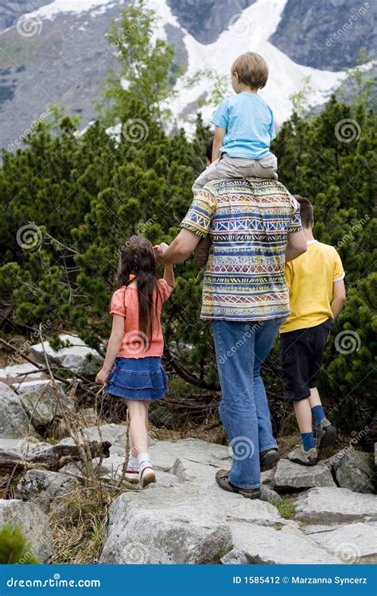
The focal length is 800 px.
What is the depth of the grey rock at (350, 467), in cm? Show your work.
Edges: (330, 469), (376, 469)
Actual size ≈ 28.5 cm
Apparent size = 376 − 330 = 46 px
Distance from the camera = focal length × actual size / apparent size = 800 × 28.5 / 46 = 495.7 cm
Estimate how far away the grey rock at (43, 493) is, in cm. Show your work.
Edges: (16, 492), (77, 483)
Actual size ≈ 33.8 cm
Apparent size = √((77 − 16)² + (492 − 483)²) = 62 px
Distance from the camera = focal length × actual size / apparent size = 800 × 33.8 / 62 = 436.1 cm
